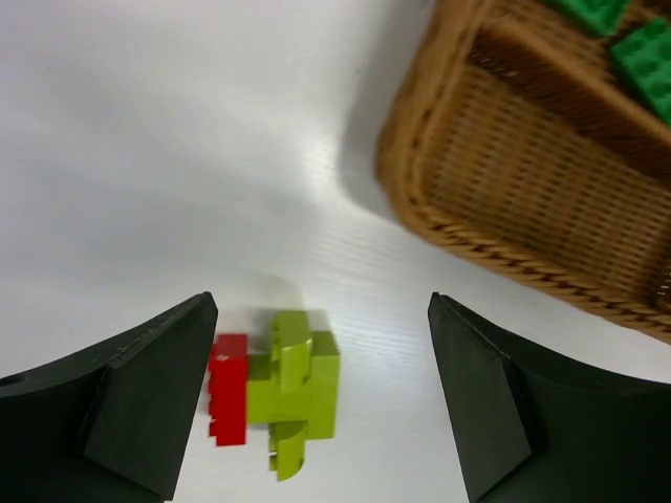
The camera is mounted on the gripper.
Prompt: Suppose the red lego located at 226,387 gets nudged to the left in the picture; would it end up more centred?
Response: no

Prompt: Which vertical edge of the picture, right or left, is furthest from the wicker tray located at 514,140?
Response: left

